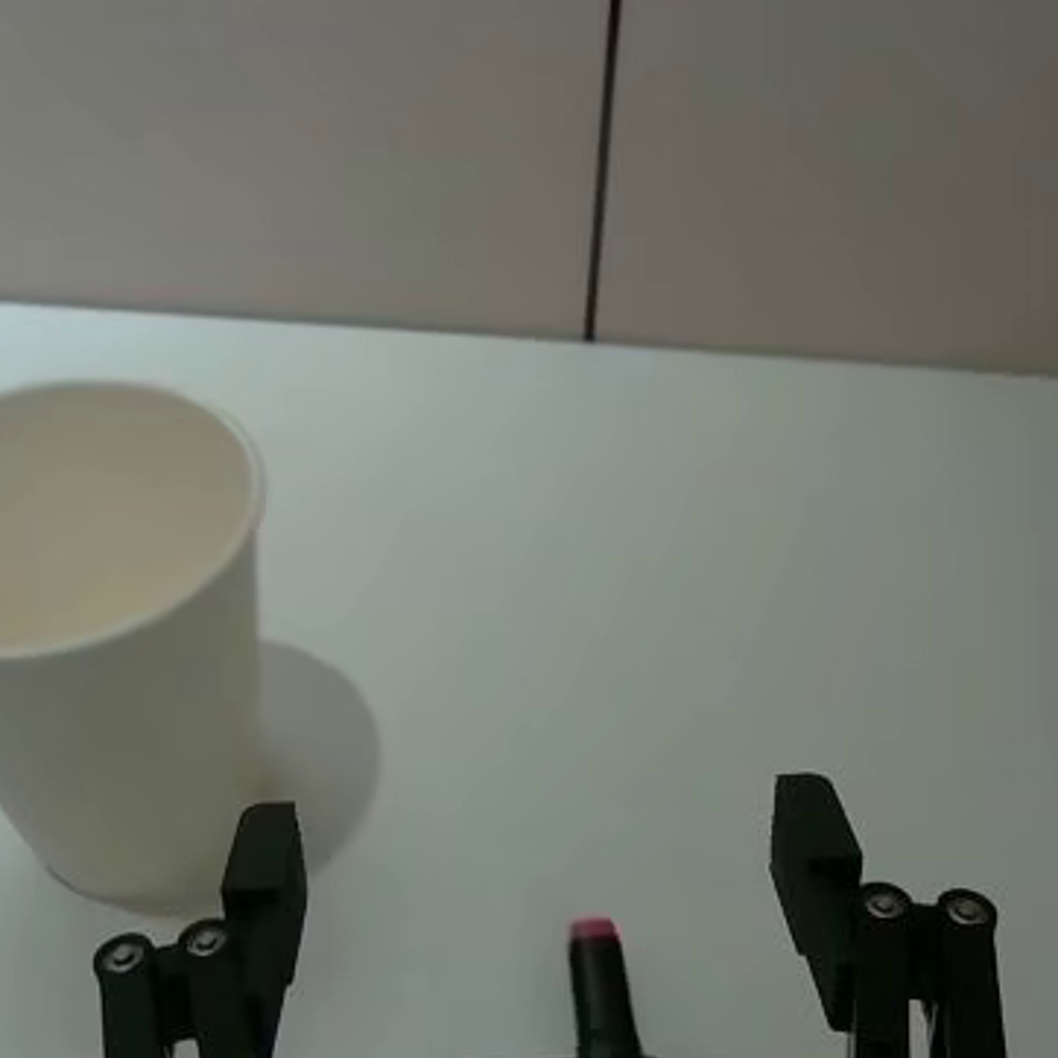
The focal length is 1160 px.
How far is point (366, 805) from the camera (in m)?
0.326
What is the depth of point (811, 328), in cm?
47.2
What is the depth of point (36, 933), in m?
0.297
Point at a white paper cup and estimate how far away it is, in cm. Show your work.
Position in the image: (45, 556)
Edges: (48, 387), (48, 866)
Size in the image = 866 - 387 = 479 px
Actual size: about 12.1 cm
Depth = focal length * actual size / size in the image = 1160 * 12.1 / 479 = 29.3 cm
